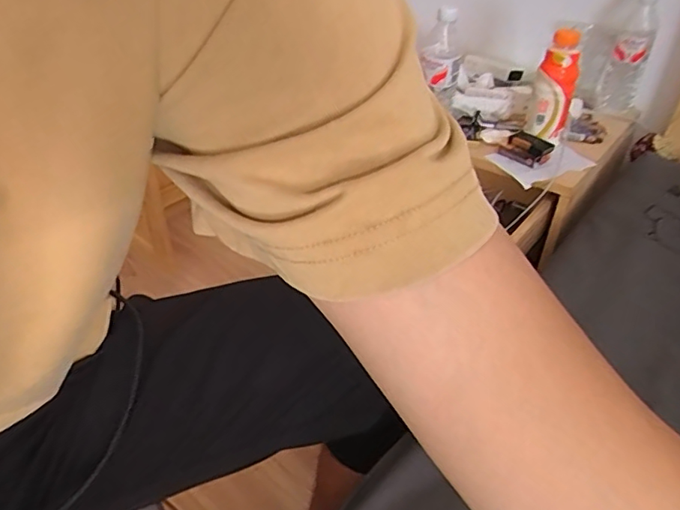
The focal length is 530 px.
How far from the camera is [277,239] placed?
0.569 ft

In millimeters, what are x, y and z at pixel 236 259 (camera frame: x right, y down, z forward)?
(-97, 4, 494)

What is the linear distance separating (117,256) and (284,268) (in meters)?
0.07

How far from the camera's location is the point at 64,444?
15.83 inches

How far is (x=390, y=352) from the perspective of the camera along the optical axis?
0.573 feet

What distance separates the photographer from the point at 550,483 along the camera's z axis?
0.17 m

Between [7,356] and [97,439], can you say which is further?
[97,439]

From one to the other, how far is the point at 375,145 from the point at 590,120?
963 mm

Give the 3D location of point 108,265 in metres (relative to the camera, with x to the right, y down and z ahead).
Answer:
(-0.093, 0.004, 0.210)

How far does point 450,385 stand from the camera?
0.17 m

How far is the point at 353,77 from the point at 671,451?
0.16 m

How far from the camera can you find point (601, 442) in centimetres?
17.1

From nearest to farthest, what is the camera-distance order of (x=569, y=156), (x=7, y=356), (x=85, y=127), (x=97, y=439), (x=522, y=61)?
(x=85, y=127) → (x=7, y=356) → (x=97, y=439) → (x=569, y=156) → (x=522, y=61)

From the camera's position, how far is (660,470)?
176 millimetres

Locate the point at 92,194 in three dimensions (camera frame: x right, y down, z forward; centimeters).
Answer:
(-8.3, -2.0, 17.6)

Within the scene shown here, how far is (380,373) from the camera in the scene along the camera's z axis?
0.18 metres

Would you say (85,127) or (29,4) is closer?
(29,4)

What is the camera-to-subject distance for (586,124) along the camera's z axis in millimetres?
971

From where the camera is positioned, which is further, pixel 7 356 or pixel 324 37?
pixel 7 356

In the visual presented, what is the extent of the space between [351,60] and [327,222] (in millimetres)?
48

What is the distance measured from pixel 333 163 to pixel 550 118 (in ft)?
2.81

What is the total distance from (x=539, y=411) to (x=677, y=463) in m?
0.06

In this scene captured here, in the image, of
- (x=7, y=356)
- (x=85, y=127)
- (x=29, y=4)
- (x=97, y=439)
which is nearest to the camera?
(x=29, y=4)
